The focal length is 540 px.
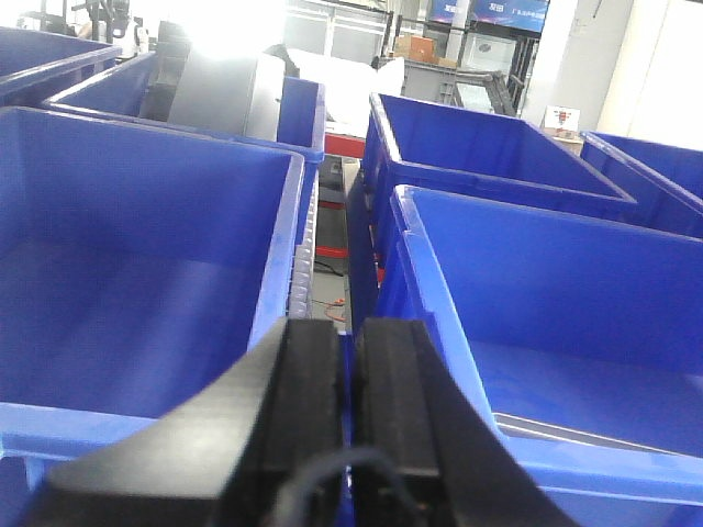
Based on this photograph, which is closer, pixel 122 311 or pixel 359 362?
pixel 359 362

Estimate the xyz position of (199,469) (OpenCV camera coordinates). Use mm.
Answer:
(-16, 27, 63)

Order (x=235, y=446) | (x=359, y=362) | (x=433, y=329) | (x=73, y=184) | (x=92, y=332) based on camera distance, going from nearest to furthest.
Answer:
(x=235, y=446) < (x=359, y=362) < (x=433, y=329) < (x=92, y=332) < (x=73, y=184)

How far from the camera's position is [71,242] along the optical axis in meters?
0.676

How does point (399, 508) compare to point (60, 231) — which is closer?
point (399, 508)

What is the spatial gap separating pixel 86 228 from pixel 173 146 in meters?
0.154

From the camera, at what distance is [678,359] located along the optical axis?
674 mm

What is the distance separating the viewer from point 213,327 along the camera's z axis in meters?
0.585

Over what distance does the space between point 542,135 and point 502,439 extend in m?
0.881

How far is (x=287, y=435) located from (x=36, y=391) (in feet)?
1.544

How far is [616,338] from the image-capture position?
0.657 metres

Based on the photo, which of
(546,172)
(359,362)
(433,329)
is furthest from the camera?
(546,172)

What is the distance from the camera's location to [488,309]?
0.628 meters

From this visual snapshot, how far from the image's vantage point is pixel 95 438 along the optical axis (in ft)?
0.807

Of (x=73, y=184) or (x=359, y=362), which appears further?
(x=73, y=184)

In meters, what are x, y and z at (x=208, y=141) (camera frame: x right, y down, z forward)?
(-0.154, -0.117, 0.640)

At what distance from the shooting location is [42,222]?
0.662 m

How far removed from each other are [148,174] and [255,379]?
610 millimetres

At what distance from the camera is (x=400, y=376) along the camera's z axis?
94mm

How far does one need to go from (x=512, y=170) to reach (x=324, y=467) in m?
1.112

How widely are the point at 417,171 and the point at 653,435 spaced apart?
0.396 metres

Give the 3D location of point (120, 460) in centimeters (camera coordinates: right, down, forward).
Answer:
(-2.6, 2.6, 6.4)

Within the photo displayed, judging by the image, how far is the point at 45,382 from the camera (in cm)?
47.7
